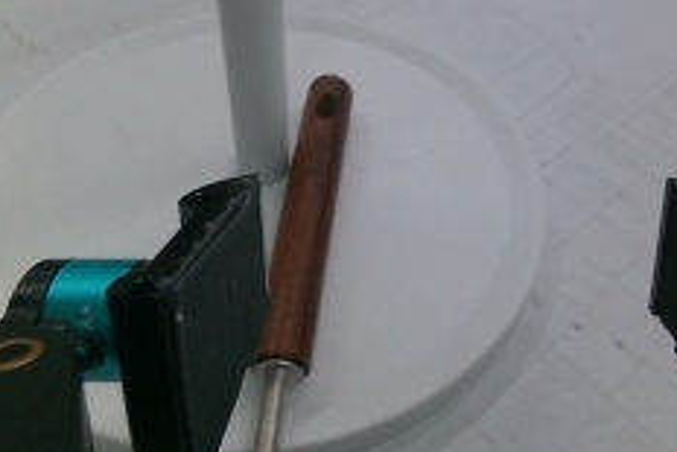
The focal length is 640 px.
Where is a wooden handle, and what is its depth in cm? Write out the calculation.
Location: (302, 237)
Edges: (281, 216), (330, 224)
Size in pixels = √((330 − 281)² + (224 − 216)²) = 50 px
Actual size ≈ 1.6 cm
Distance = focal length × actual size / size in pixels = 640 × 1.6 / 50 = 20.5 cm
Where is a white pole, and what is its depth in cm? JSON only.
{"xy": [255, 39], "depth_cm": 18.5}
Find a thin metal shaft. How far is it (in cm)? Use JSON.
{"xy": [281, 371], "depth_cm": 17.0}
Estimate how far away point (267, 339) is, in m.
0.173
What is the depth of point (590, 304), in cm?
22.1
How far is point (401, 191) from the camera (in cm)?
23.6
